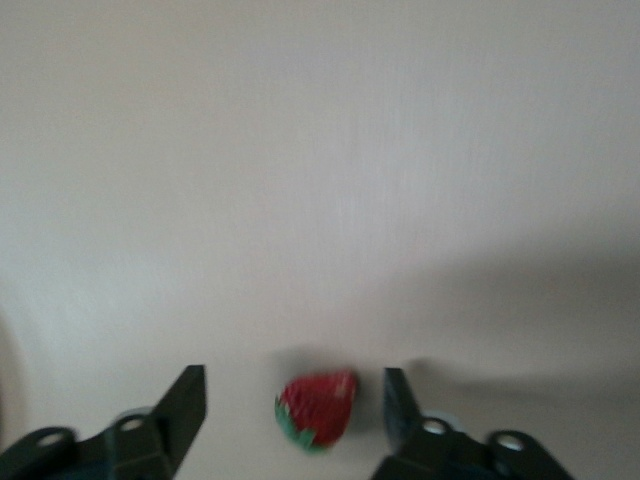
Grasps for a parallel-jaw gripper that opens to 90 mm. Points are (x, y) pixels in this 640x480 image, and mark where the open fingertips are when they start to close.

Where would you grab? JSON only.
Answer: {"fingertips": [[281, 358], [367, 446]]}

